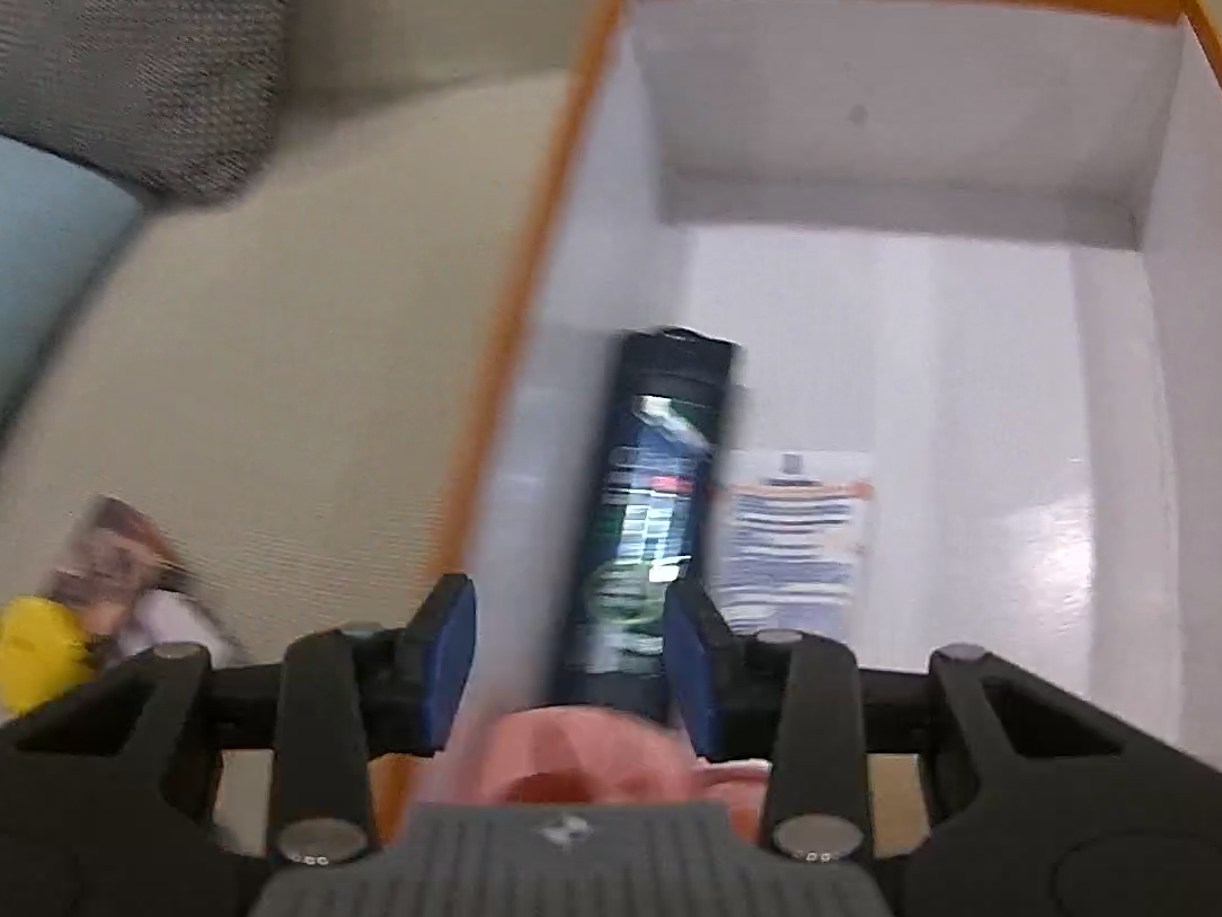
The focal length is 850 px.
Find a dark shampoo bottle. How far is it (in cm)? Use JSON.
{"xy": [653, 517], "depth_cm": 25.6}
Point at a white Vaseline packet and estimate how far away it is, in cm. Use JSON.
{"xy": [796, 538], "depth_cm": 27.1}
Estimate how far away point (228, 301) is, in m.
0.42
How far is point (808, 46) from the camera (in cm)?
26.0
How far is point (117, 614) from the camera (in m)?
0.30
